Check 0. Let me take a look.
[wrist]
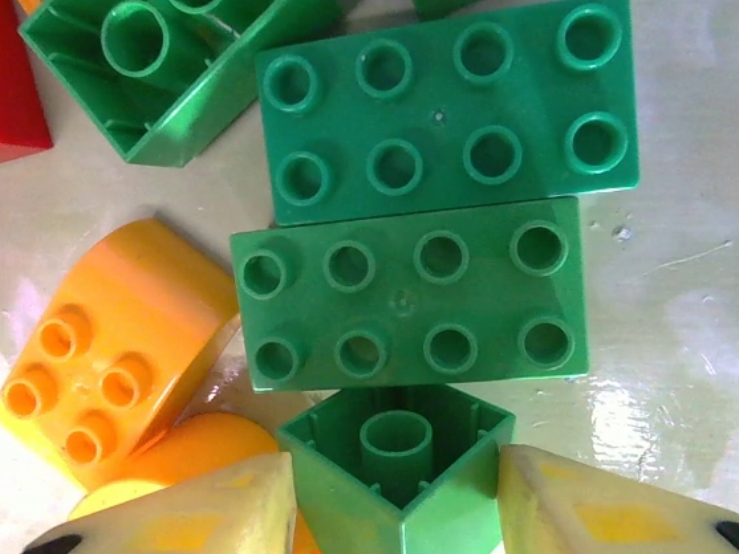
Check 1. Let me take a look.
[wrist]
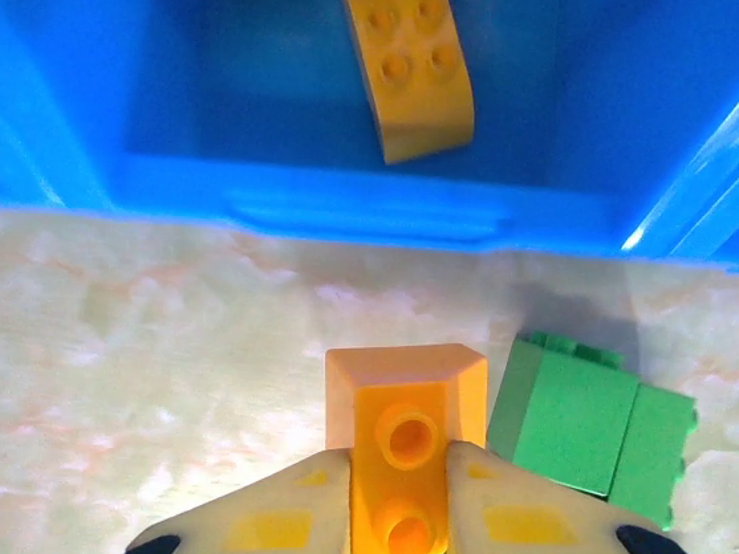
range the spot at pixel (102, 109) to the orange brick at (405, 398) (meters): 0.10
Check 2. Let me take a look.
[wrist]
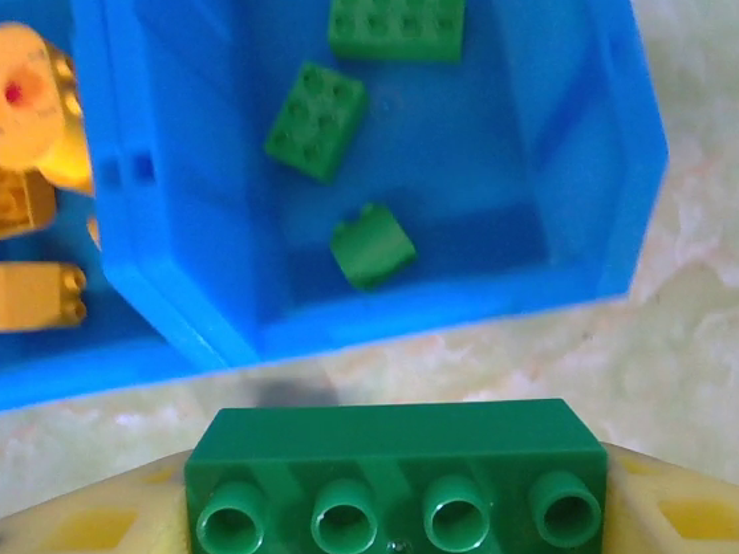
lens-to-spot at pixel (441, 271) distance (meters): 0.25
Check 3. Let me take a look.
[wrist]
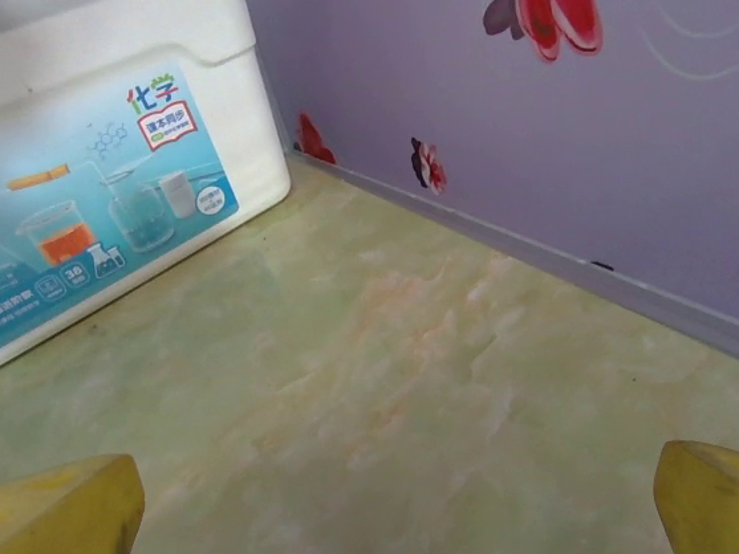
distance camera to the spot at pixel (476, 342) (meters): 0.22
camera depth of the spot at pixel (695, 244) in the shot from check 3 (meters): 0.25
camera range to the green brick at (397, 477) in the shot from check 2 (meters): 0.07
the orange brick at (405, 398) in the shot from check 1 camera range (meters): 0.09
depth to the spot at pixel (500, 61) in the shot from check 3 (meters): 0.29
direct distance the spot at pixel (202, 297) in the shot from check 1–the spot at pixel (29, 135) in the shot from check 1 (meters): 0.09
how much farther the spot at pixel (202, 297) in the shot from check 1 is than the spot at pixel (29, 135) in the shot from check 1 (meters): 0.08
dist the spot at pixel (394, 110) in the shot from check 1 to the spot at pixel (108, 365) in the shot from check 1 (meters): 0.13
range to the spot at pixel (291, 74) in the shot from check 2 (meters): 0.27
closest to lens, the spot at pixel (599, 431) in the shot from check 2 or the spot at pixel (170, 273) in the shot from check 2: spot at pixel (170, 273) in the shot from check 2
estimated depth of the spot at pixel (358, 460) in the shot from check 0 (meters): 0.10
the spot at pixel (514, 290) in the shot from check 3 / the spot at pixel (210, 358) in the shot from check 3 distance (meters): 0.15
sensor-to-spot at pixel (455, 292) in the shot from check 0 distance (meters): 0.09
